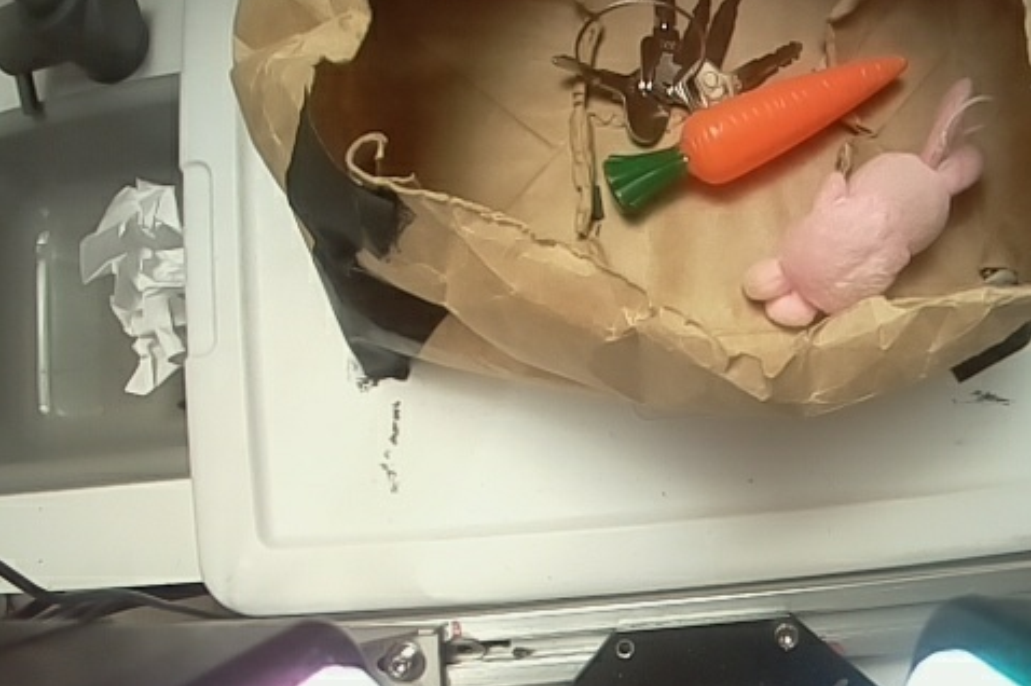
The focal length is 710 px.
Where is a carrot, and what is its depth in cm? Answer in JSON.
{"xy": [773, 117], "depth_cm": 26.8}
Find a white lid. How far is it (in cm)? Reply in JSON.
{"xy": [611, 510], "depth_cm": 28.0}
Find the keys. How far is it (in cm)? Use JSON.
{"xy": [667, 52], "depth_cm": 29.0}
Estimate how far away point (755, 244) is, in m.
0.284
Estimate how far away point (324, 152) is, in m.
0.161
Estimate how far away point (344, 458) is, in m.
0.285
